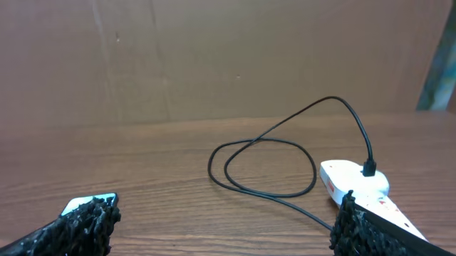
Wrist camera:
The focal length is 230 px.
gap fingertips the connector	27 cm.
